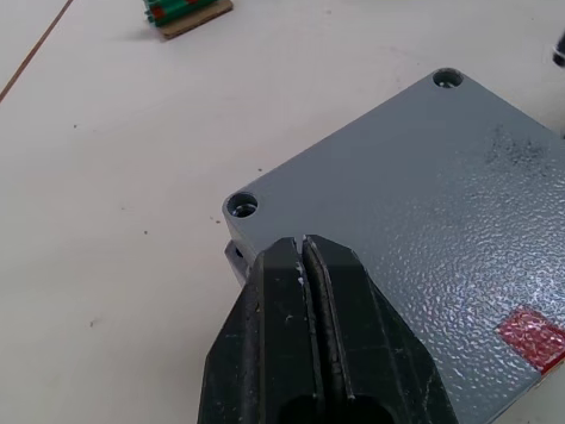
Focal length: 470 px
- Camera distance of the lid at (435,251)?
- 10.6cm
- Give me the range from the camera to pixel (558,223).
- 10.8cm
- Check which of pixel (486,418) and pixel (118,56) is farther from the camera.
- pixel (118,56)
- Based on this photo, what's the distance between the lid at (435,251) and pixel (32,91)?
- 21.5cm
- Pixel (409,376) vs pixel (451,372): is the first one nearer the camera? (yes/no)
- yes
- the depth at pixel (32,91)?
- 23.0cm
